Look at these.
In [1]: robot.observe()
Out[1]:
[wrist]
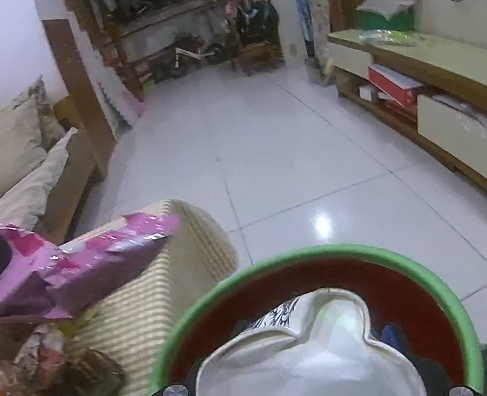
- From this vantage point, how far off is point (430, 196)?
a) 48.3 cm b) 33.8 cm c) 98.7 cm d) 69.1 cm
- c
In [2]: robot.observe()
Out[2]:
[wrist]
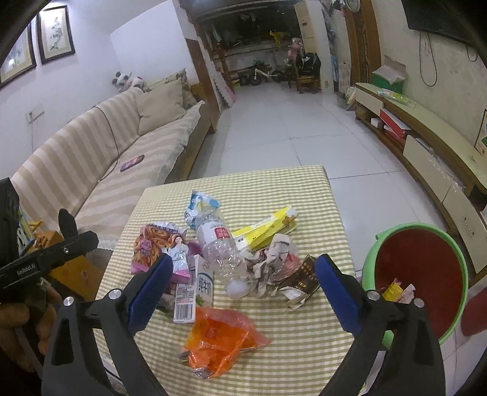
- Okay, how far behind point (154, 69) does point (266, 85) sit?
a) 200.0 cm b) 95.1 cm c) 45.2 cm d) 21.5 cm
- a
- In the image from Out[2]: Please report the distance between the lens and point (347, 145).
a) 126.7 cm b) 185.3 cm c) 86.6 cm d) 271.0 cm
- a
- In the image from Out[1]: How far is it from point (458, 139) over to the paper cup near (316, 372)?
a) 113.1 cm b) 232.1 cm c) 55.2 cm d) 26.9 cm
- a
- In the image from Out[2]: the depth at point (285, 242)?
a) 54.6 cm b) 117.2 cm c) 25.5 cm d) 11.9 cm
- c
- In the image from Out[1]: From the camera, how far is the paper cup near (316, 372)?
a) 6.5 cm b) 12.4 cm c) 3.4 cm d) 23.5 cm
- a
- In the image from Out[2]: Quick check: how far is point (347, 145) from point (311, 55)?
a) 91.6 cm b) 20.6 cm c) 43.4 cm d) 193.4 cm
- d
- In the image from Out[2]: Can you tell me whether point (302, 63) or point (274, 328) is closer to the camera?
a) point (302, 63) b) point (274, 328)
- b
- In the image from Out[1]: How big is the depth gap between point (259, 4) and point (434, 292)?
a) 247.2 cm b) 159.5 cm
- a
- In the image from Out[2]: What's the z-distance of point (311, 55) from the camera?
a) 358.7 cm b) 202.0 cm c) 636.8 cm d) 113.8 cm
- b
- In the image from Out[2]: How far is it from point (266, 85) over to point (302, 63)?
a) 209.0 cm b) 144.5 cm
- b
